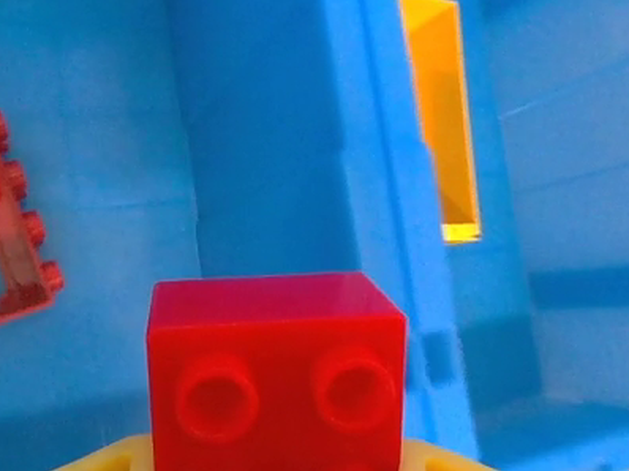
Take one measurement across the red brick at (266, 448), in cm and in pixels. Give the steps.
Physical span ~ 2.9 cm
Opposite edges: (154, 448), (400, 448)
Apparent span = 400 - 154 = 246 px
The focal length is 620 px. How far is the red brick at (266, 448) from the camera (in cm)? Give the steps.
Distance from the camera = focal length * physical span / apparent span = 620 * 2.9 / 246 = 7.3 cm
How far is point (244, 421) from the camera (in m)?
0.070
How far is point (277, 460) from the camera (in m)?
0.073
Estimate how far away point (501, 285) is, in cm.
28.0
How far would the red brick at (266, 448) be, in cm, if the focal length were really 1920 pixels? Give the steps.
Distance from the camera = focal length * physical span / apparent span = 1920 * 2.9 / 246 = 22.6 cm
